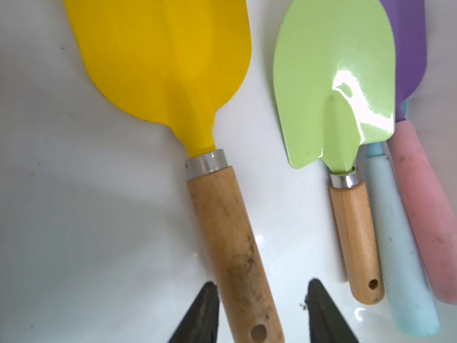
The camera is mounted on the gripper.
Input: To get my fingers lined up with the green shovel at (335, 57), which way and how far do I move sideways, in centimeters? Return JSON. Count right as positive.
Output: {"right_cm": 3.9}
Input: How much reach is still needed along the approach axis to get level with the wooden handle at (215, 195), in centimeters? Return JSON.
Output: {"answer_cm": 2.2}
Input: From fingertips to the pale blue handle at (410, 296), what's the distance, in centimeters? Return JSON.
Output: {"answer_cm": 10.7}
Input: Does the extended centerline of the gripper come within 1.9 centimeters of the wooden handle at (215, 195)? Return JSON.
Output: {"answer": false}
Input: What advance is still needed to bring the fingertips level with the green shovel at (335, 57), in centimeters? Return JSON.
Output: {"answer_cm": 7.9}
